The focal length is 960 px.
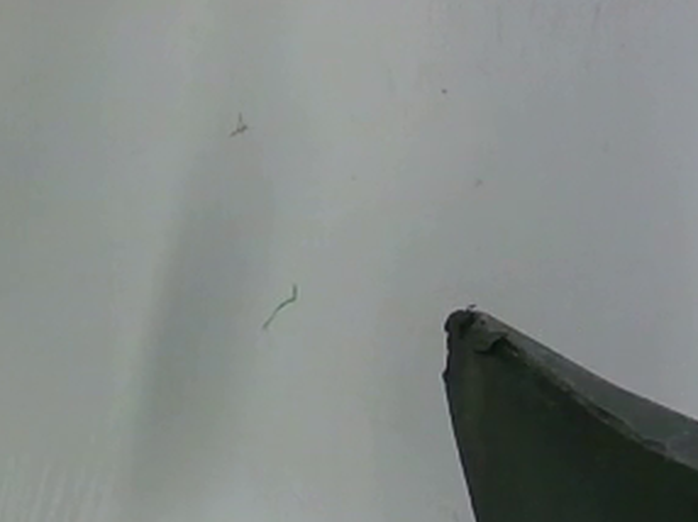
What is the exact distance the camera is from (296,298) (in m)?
0.30

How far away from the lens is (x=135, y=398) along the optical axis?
0.28m

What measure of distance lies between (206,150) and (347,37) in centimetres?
6.3

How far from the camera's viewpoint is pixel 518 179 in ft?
1.08

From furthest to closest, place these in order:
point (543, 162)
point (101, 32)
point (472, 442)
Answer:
point (543, 162) > point (101, 32) > point (472, 442)

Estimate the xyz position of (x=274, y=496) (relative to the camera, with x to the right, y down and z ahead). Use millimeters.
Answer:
(-23, 71, 291)

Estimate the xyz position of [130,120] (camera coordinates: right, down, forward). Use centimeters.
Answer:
(-6.9, -4.5, 29.6)

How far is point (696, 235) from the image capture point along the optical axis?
1.128 feet

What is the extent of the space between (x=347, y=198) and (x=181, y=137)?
5.7 cm

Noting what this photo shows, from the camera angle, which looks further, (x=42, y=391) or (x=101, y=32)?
(x=101, y=32)

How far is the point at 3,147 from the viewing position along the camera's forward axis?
28.3cm

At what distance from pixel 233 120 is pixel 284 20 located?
0.04 m

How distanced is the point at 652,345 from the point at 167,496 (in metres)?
0.17

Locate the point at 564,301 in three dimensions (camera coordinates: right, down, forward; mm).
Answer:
(69, 13, 327)

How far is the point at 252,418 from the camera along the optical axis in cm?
29.2

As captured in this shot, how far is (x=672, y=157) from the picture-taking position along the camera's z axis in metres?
0.35

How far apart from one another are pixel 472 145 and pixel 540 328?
0.06 metres

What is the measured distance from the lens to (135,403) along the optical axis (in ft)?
0.93

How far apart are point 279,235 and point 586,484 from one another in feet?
0.68

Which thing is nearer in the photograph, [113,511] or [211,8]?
[113,511]

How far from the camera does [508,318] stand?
1.050 feet

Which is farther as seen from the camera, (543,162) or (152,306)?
(543,162)

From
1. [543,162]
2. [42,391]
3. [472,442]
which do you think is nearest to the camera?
[472,442]
